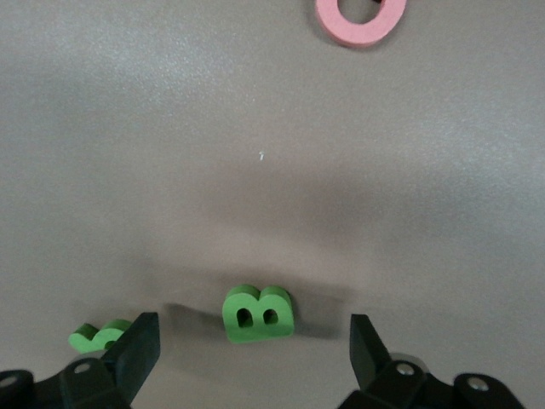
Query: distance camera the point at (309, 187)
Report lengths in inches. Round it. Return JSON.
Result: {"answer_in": 6}
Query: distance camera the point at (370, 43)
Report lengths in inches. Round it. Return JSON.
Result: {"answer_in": 5}
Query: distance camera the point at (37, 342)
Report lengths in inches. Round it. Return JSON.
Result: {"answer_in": 7}
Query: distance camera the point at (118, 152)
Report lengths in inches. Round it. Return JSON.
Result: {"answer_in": 6}
